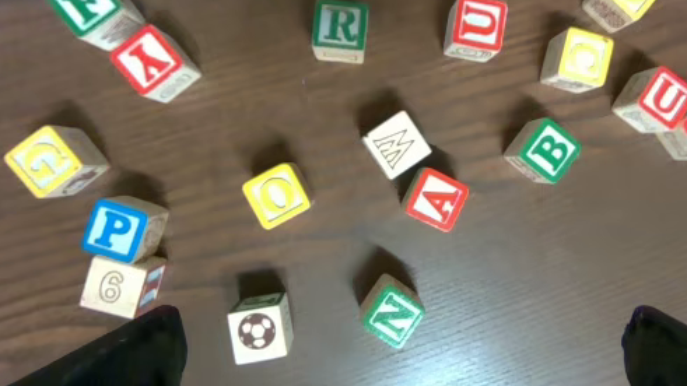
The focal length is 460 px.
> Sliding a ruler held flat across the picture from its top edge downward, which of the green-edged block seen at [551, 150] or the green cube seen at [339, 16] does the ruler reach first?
the green cube
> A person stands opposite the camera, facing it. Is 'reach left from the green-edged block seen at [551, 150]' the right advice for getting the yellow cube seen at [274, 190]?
no
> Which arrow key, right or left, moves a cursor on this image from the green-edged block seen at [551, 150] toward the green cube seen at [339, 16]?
left
